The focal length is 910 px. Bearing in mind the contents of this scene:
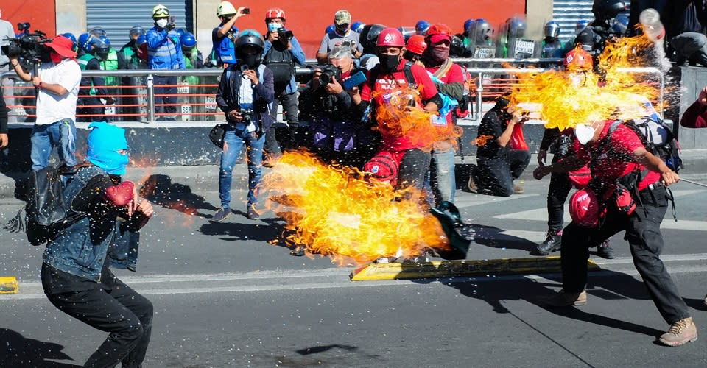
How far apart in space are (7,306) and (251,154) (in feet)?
12.2

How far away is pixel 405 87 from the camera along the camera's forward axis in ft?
24.7

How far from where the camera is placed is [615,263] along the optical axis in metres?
7.83

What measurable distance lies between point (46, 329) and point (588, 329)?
12.1ft

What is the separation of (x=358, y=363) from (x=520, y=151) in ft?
20.1

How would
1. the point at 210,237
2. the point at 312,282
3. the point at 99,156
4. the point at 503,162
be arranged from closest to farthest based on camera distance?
the point at 99,156, the point at 312,282, the point at 210,237, the point at 503,162

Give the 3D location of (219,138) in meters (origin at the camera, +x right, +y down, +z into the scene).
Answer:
(-1.45, -0.50, 9.80)

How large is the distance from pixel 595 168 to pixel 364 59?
4899mm

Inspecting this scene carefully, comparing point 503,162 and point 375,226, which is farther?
point 503,162

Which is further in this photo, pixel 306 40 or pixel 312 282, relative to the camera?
pixel 306 40

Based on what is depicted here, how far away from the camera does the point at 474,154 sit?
13.2 m

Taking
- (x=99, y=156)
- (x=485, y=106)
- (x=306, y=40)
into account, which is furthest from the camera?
(x=306, y=40)

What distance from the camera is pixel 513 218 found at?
32.4ft

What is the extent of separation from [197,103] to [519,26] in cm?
562

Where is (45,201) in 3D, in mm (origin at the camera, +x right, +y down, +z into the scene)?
(-1568, 88, 4613)

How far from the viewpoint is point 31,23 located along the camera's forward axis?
1870 cm

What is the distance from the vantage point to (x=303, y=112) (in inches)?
361

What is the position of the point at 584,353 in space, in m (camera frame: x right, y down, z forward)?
(1.44, 1.06, 5.66)

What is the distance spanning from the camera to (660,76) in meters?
13.2

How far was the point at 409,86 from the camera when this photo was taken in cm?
753

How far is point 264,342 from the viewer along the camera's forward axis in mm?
5875

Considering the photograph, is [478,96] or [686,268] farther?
[478,96]

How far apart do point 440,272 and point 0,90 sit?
5.34 metres
